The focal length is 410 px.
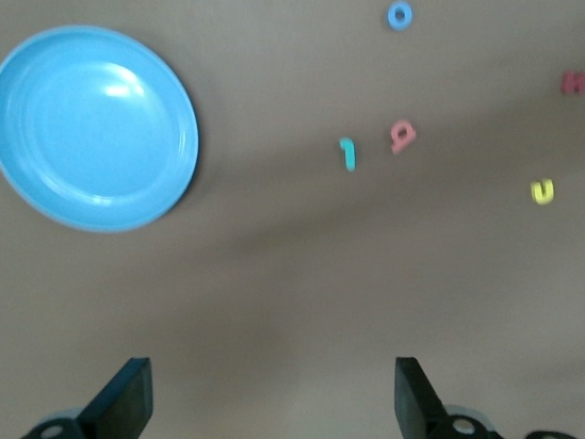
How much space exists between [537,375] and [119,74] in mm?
659

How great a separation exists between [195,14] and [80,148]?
0.179 meters

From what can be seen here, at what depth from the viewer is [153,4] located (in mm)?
395

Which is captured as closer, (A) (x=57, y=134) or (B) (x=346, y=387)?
(A) (x=57, y=134)

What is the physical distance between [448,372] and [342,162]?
1.090 feet

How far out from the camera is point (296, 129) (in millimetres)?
444

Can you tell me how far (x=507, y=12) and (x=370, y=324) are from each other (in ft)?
1.279

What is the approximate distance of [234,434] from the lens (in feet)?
1.852

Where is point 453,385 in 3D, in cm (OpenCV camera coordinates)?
(22.4, 23.1, 57.2)

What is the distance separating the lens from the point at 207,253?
1.572ft

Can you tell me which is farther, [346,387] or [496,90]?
[346,387]

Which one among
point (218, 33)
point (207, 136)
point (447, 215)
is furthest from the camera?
point (447, 215)

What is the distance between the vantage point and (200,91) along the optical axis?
0.423m

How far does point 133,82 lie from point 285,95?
152mm

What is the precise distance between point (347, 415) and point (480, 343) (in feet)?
0.673

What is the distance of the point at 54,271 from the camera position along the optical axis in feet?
1.544

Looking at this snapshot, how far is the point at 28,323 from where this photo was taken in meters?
0.488

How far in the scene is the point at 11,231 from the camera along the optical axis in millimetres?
453

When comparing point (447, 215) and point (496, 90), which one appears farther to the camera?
point (447, 215)

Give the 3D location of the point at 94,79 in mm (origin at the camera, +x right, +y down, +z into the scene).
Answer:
(-196, -138, 406)

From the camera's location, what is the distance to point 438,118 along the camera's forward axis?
0.453 metres

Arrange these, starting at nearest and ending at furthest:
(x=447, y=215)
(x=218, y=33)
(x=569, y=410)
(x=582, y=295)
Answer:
(x=218, y=33), (x=447, y=215), (x=582, y=295), (x=569, y=410)

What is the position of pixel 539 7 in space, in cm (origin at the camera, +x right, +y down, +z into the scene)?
(26.2, -22.4, 42.4)
